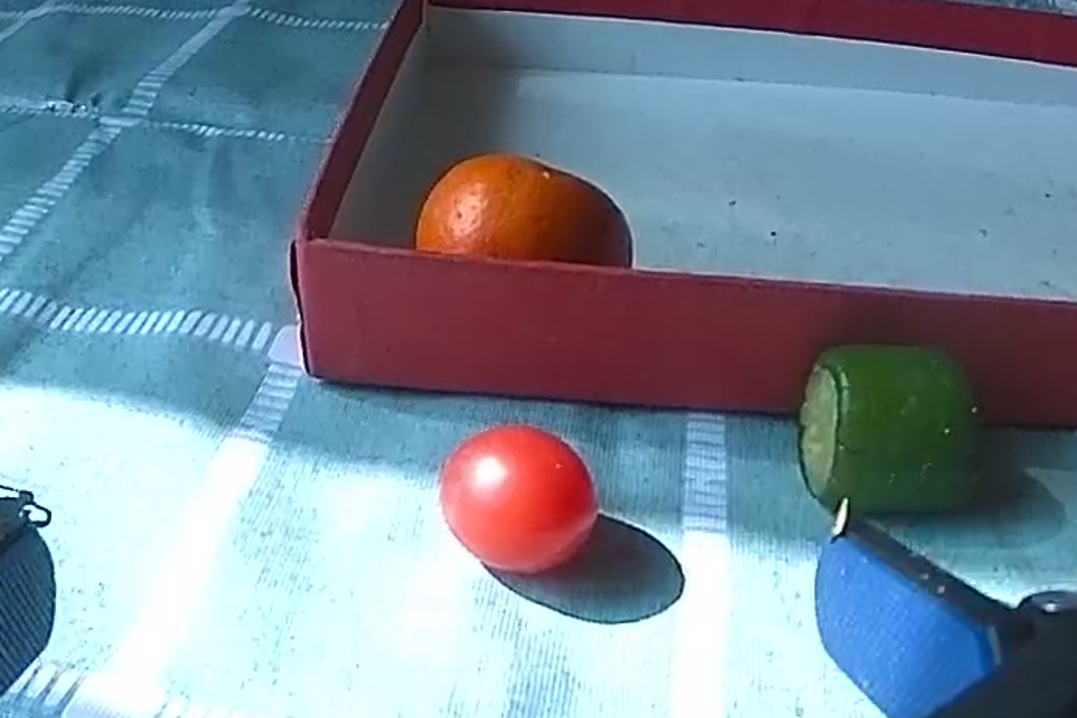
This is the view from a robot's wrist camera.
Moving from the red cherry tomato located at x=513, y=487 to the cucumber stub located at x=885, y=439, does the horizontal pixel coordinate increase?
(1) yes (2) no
(1)
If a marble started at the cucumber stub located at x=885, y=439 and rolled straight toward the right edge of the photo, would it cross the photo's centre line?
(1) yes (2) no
(2)
